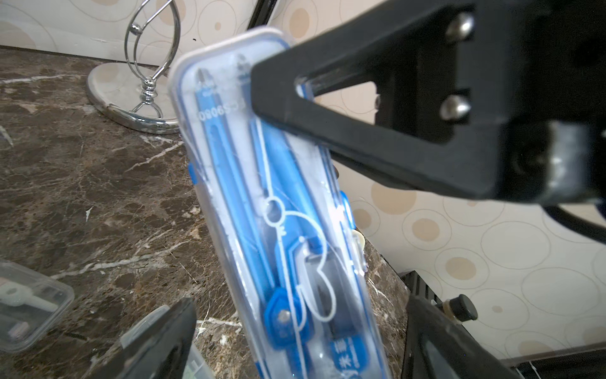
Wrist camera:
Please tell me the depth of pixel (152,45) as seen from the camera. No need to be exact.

The camera is 44 centimeters from pixel (152,45).

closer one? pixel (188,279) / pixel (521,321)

Pixel (188,279) is in front.

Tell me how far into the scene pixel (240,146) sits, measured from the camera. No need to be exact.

Roughly 7 centimeters.

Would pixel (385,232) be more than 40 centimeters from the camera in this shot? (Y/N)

Y.

